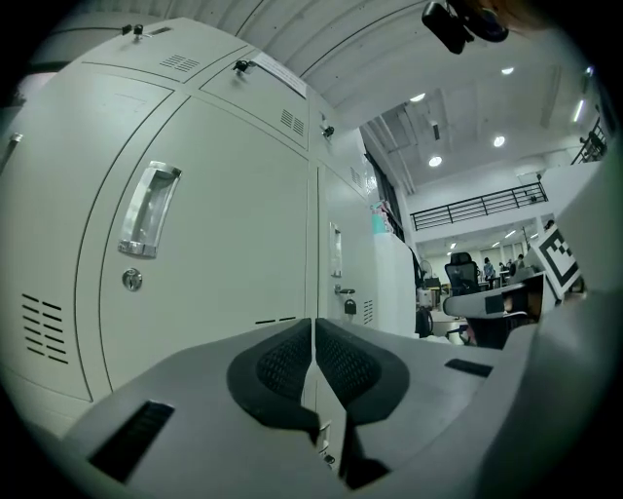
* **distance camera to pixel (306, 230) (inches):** 10.4
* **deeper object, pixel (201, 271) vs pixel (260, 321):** pixel (260, 321)
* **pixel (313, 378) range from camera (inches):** 8.0
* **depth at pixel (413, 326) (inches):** 28.2
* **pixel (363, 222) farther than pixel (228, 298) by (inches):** 12.0
